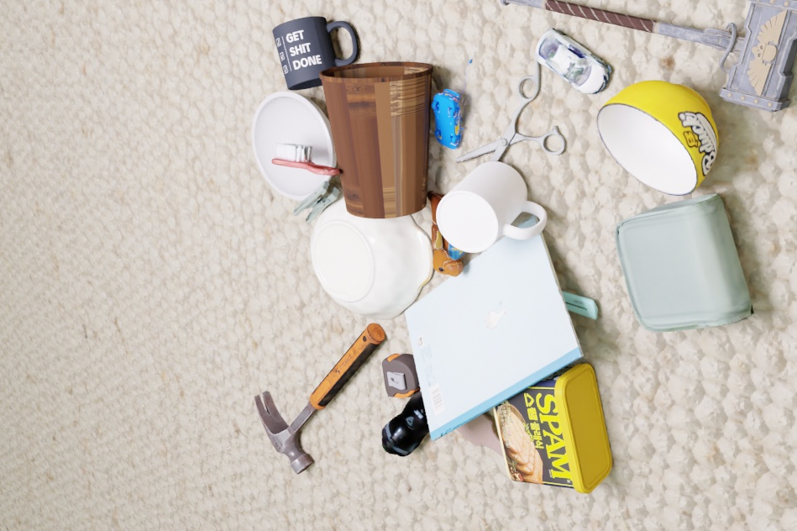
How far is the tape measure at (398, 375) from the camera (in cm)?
104.1
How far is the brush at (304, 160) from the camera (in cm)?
96.2
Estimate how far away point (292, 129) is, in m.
1.034
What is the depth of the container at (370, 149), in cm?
92.6
